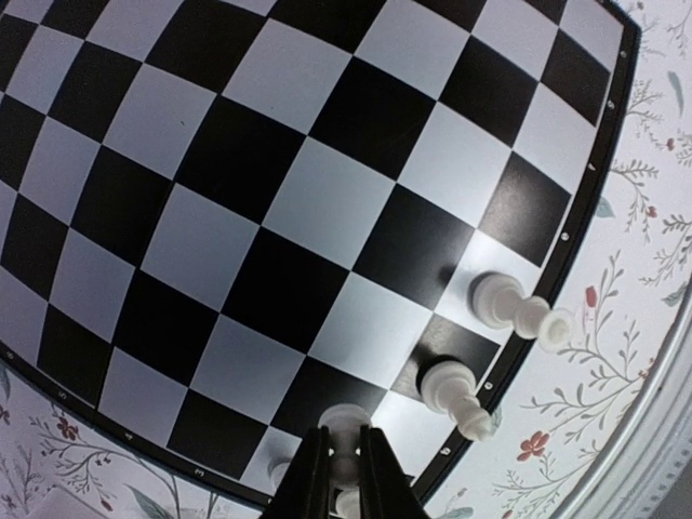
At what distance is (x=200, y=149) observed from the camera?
0.108m

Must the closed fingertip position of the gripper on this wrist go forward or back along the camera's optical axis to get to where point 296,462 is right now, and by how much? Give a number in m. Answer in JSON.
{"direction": "back", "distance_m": 0.021}

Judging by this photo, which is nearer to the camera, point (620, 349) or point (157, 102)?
point (157, 102)

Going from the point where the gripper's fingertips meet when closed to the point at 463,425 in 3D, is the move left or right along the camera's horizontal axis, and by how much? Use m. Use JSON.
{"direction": "right", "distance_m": 0.034}

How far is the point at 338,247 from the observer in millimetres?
115

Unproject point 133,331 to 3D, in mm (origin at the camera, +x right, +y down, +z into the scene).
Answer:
(-73, 27, 112)

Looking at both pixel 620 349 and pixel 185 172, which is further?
pixel 620 349

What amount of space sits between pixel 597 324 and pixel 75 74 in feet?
0.811

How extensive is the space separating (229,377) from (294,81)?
0.100 metres

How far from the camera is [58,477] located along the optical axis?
0.436 ft

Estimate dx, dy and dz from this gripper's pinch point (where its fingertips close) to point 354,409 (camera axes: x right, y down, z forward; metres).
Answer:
(0.003, -0.010, 0.001)

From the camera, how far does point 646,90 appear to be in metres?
0.136

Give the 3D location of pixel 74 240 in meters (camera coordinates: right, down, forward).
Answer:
(-0.095, -0.005, 0.107)

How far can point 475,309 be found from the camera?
119 millimetres

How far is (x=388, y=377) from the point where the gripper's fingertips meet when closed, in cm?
3.3

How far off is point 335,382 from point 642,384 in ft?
0.599

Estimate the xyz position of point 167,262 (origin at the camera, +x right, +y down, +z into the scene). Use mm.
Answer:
(-57, 2, 111)

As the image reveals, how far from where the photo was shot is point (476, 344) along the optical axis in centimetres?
12.3

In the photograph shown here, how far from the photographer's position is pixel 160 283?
111 mm

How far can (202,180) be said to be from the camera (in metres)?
0.109

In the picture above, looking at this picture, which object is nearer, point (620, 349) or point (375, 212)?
point (375, 212)

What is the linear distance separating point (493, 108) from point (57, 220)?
160 mm

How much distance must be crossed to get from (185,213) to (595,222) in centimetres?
16.8

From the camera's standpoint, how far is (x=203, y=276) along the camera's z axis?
0.112m

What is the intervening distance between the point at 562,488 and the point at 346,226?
0.647 ft
